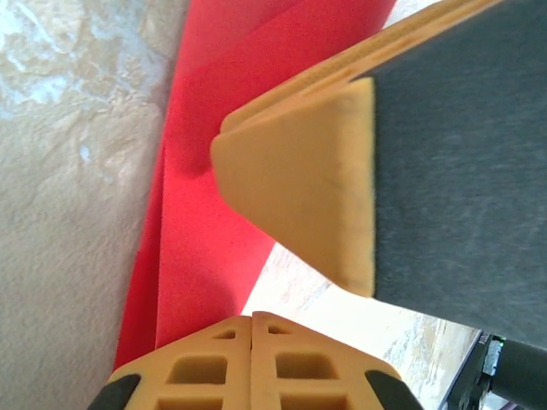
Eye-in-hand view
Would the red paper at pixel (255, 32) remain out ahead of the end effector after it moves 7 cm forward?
no

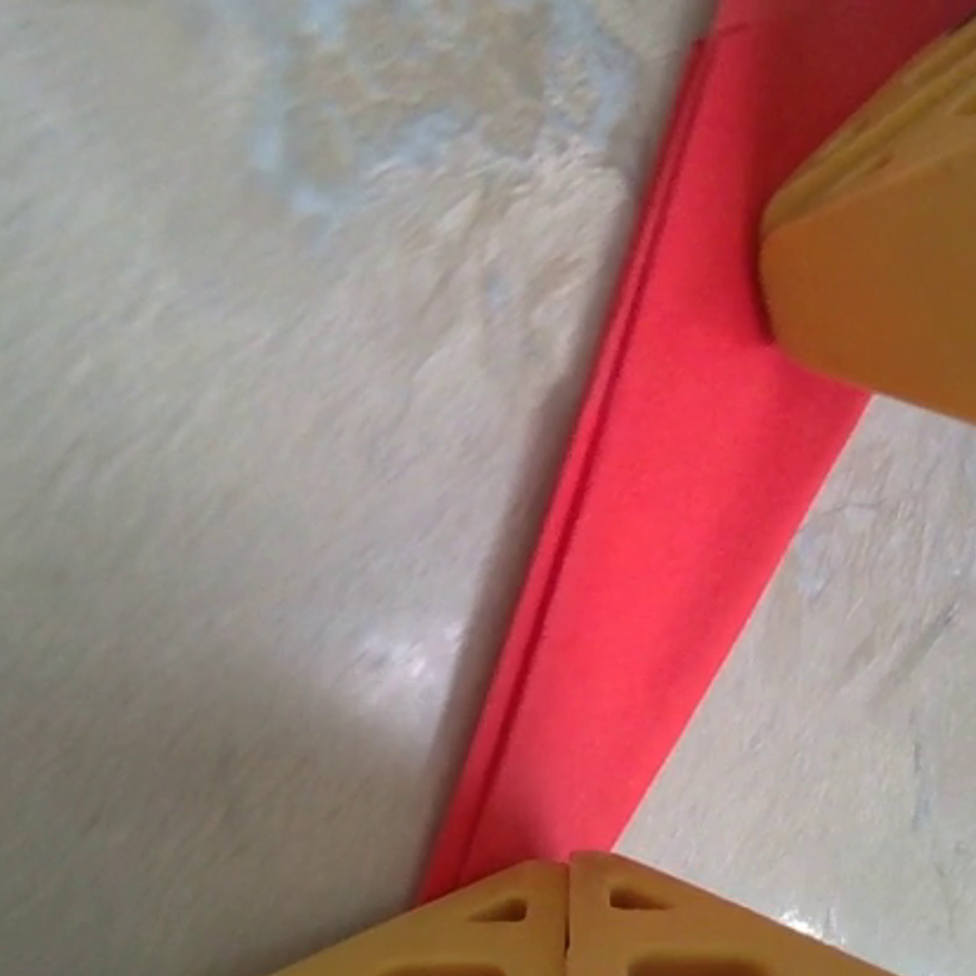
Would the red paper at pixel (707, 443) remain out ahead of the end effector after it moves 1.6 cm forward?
yes

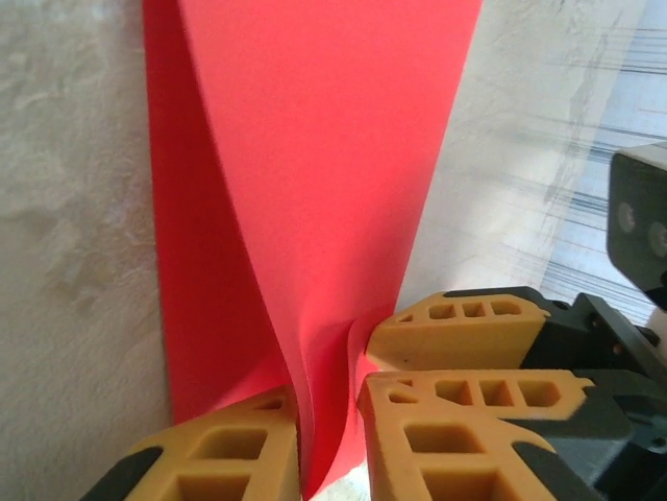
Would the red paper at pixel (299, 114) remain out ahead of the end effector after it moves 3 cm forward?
no

